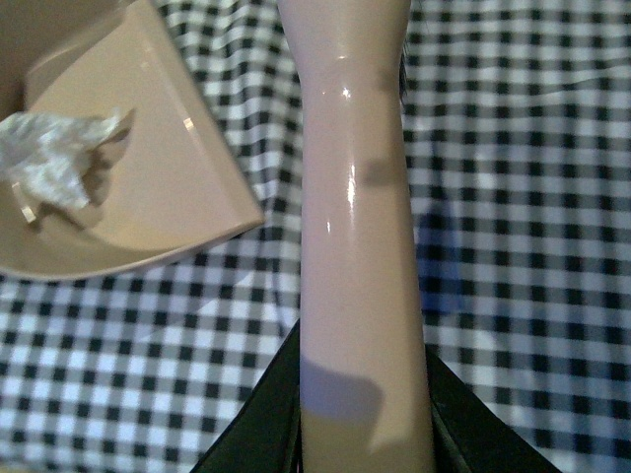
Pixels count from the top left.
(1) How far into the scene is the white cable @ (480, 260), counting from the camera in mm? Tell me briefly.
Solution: I don't see the white cable anywhere in the frame.
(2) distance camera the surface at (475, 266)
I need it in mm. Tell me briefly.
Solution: About 238 mm from the camera.
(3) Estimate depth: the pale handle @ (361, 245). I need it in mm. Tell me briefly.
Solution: Estimated at 77 mm.
